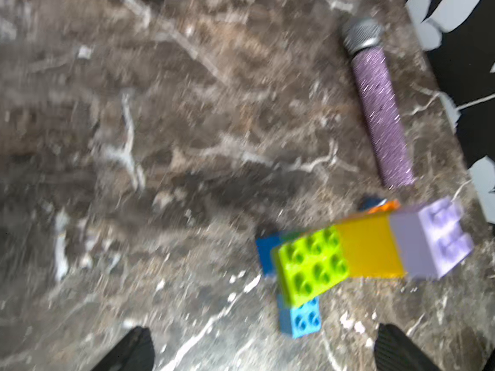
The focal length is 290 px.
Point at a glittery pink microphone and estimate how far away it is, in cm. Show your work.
Pixel: (380, 110)
Opposite edges: (358, 18), (400, 186)
Size in the image = √((400 - 358)² + (186 - 18)²) = 173 px
Real size ≈ 22.6 cm
Distance = focal length × real size / size in the image = 290 × 22.6 / 173 = 37.9 cm
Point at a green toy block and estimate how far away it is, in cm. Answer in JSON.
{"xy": [341, 255], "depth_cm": 18.3}
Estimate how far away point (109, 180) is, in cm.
21.2
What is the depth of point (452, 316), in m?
0.42
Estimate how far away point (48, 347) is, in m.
0.17
